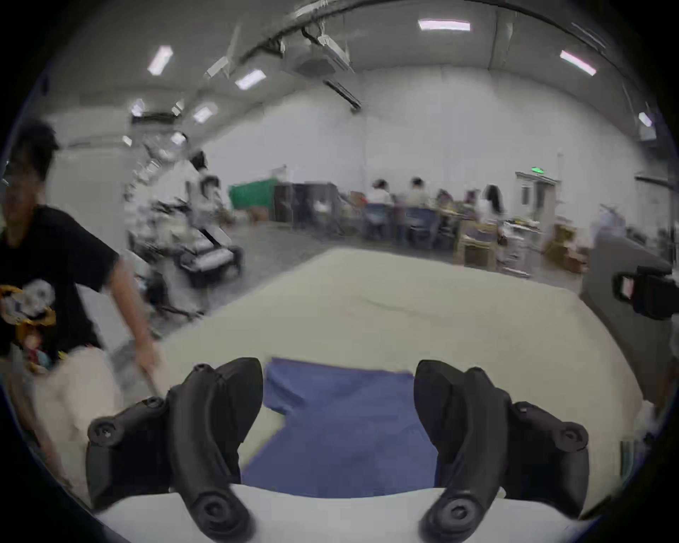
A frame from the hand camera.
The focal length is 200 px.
<question>How far is the surface at (499,256) to the surface at (327,247)?</question>
<answer>Around 3.21 m</answer>
<question>Which is nearer to the camera, would you say: the surface at (416,251) or the surface at (340,435)?</question>
<answer>The surface at (340,435)</answer>
<question>What's the depth to the surface at (364,297)?</question>
<answer>Around 0.86 m</answer>
<question>Work out how far the surface at (364,297) is from the surface at (416,251).</question>
<answer>Around 2.85 m</answer>
<question>Need to know how much deeper the surface at (327,247) is than the surface at (384,409).</question>
<answer>Around 3.10 m</answer>
